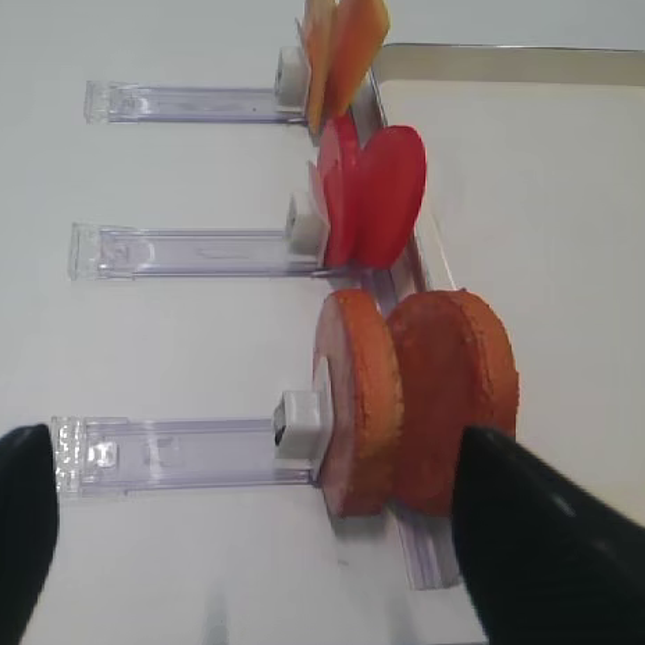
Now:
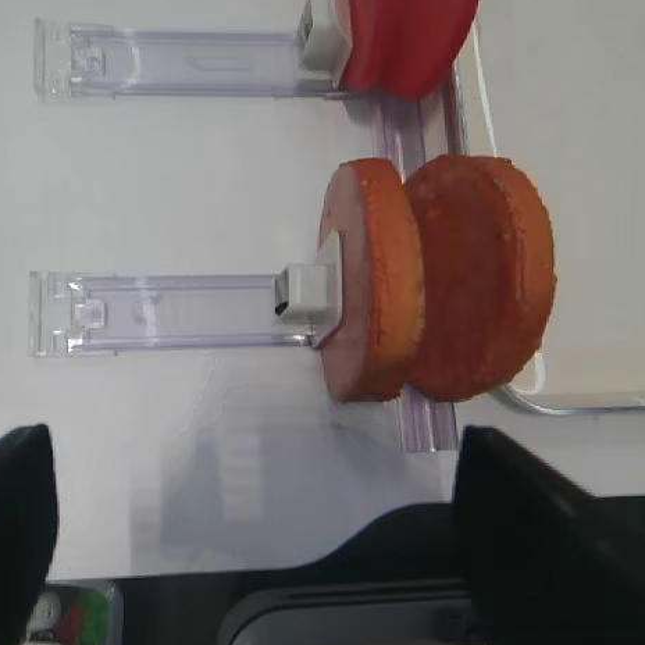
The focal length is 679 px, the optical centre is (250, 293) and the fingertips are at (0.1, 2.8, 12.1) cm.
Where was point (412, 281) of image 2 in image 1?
[388, 371]
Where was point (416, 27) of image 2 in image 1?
[378, 202]
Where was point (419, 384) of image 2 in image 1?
[413, 497]
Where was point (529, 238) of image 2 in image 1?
[487, 338]
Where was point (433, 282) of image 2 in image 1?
[412, 398]
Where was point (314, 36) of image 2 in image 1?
[299, 222]
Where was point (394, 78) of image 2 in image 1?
[366, 249]
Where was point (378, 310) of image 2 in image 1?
[361, 396]
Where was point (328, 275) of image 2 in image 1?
[320, 398]
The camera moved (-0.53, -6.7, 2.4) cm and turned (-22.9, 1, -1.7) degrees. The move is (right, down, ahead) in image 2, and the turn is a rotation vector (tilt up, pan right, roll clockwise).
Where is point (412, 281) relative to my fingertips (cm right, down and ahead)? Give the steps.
In image 1: (388, 371)
Lens distortion: small
Without the rotation = (388, 371) rotated by (22.9, -1, 1.7) degrees = (382, 98)
Shift in y = 98 - 281 = -183 px
Pixels from centre = 98 - 293 = -195 px
Depth = (focal length · move down - pixels from centre · move ahead) / shift = (679 · (-6.7) - (-195) · 2.4) / (-183) = (-4549.3 - (-468)) / (-183) = -4081.3 / (-183) = 22.3 cm
Right of the camera = (x - centre x) · depth / focal length = (412 - 250) · 22.3 / 679 = 5.3 cm
Down from the camera = (y - centre y) · depth / focal length = (281 - 293) · 22.3 / 679 = -0.4 cm
From the fingertips = (right, down, depth) - fingertips = (5.3, -0.4, 22.3) - (0.1, 2.8, 12.1) = (5.2, -3.2, 10.2) cm
Between the fingers? no
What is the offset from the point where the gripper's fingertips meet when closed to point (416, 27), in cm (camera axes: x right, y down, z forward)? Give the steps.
In image 1: (378, 202)
Lens distortion: small
Without the rotation = (378, 202) rotated by (22.9, -1, 1.7) degrees = (391, -102)
Shift in y = -102 - 27 = -129 px
Pixels from centre = -102 - 293 = -395 px
Depth = (focal length · move down - pixels from centre · move ahead) / shift = (679 · (-6.7) - (-395) · 2.4) / (-129) = (-4549.3 - (-948)) / (-129) = -3601.3 / (-129) = 27.9 cm
Right of the camera = (x - centre x) · depth / focal length = (416 - 250) · 27.9 / 679 = 6.8 cm
Down from the camera = (y - centre y) · depth / focal length = (27 - 293) · 27.9 / 679 = -10.9 cm
From the fingertips = (right, down, depth) - fingertips = (6.8, -10.9, 27.9) - (0.1, 2.8, 12.1) = (6.7, -13.7, 15.8) cm
Between the fingers? no
